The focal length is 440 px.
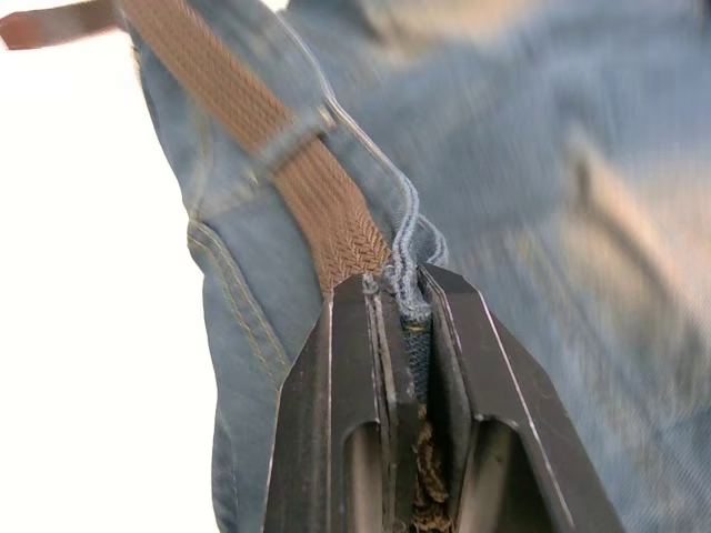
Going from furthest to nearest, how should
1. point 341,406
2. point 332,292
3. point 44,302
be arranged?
point 44,302 → point 332,292 → point 341,406

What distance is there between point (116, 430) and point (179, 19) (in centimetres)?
16.6

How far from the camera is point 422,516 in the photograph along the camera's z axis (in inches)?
2.53

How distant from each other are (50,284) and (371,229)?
22.0 centimetres

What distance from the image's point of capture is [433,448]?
66mm

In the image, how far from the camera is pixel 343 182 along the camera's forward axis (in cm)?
12.2

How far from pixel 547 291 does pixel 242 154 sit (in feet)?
0.340

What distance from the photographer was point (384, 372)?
0.200 feet

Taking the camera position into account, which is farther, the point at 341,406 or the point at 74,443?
the point at 74,443

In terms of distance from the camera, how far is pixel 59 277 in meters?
0.245

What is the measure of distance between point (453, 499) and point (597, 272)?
8.4 centimetres

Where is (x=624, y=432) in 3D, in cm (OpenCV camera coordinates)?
(6.4, 4.0, 10.0)

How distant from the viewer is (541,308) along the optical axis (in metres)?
0.116

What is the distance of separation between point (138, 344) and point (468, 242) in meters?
0.168

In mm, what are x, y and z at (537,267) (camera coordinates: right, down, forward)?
(52, 1, 122)

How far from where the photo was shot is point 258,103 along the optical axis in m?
0.139

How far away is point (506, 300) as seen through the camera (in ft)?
0.389

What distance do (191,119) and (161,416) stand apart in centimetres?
12.5

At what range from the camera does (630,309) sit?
11.3cm

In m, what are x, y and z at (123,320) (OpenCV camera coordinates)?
(-0.118, 0.030, 0.221)

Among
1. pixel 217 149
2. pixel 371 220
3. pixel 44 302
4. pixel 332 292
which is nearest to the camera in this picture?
pixel 332 292

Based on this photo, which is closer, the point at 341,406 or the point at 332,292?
the point at 341,406

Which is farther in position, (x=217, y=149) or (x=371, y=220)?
(x=217, y=149)
